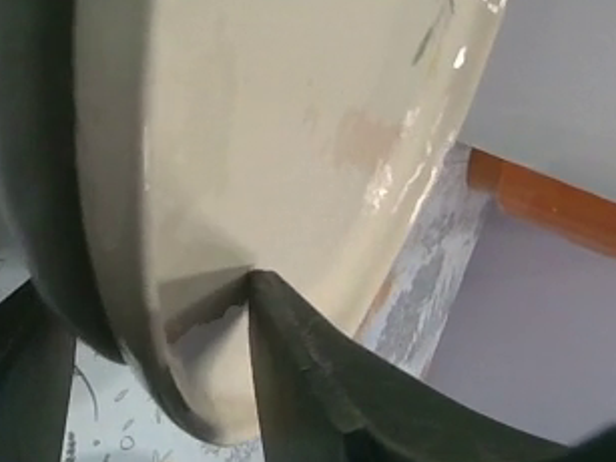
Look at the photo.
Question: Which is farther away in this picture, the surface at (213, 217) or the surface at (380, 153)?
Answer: the surface at (380, 153)

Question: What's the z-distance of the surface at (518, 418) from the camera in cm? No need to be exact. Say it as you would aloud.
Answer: eighty-five centimetres

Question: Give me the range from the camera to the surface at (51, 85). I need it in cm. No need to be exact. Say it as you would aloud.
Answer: eight centimetres

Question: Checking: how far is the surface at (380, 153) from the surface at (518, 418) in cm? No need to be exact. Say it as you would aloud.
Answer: sixty-nine centimetres

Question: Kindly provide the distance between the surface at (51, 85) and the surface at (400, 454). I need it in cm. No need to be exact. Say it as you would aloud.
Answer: five centimetres

